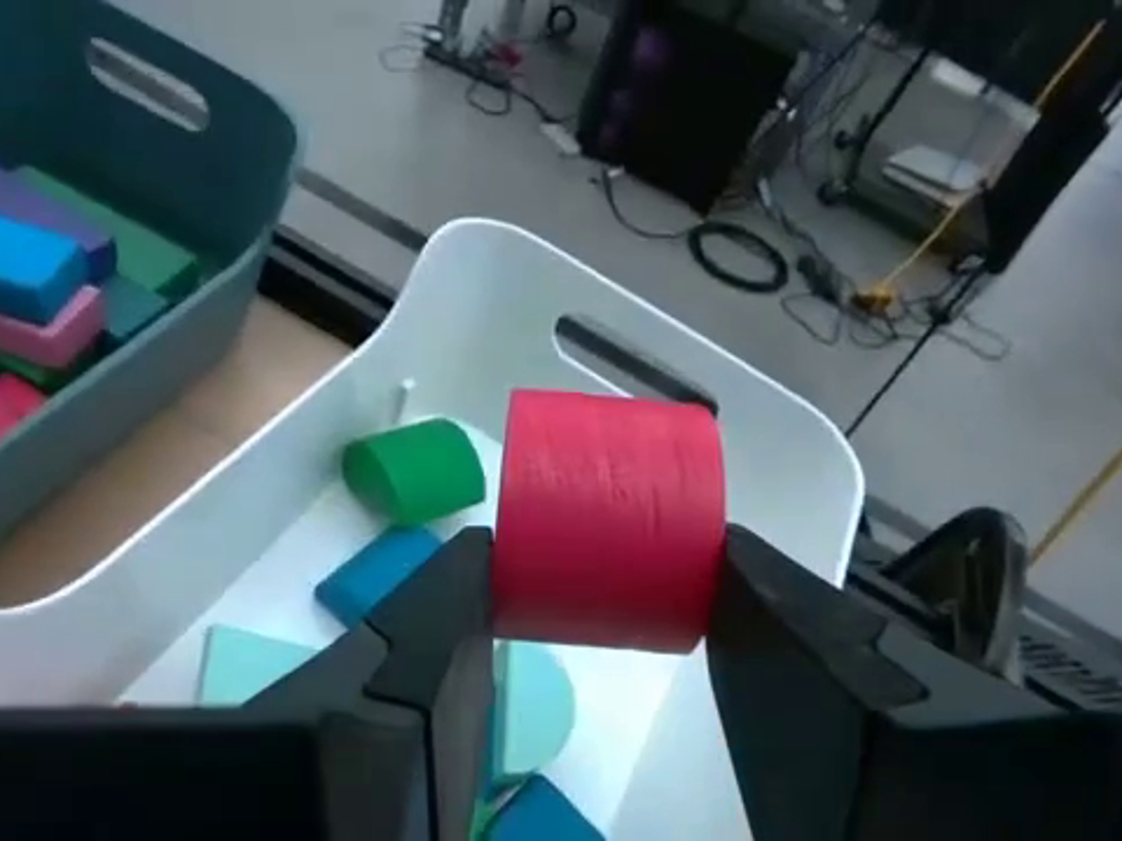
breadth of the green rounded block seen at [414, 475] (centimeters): 3
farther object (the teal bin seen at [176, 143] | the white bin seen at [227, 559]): teal bin
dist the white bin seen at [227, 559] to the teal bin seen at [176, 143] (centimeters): 15
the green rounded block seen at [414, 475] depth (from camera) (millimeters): 216
